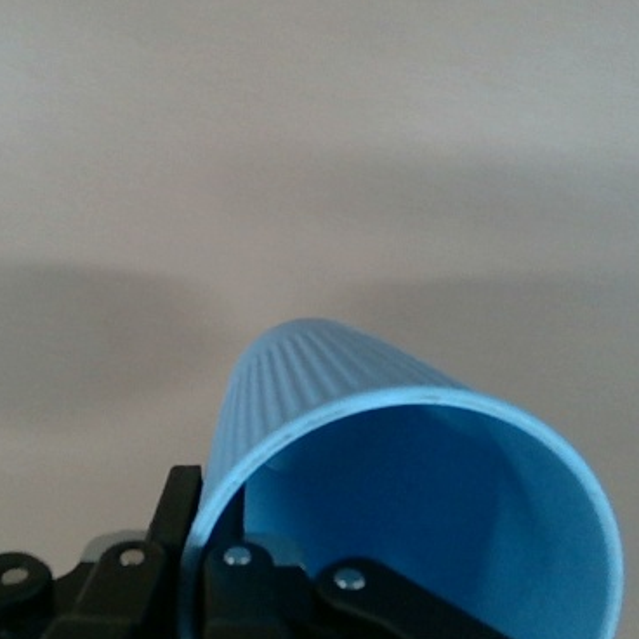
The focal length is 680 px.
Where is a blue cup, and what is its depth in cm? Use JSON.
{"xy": [356, 452], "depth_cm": 24.6}
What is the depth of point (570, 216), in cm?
32.2
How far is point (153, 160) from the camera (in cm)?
30.2
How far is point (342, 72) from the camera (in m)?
0.300
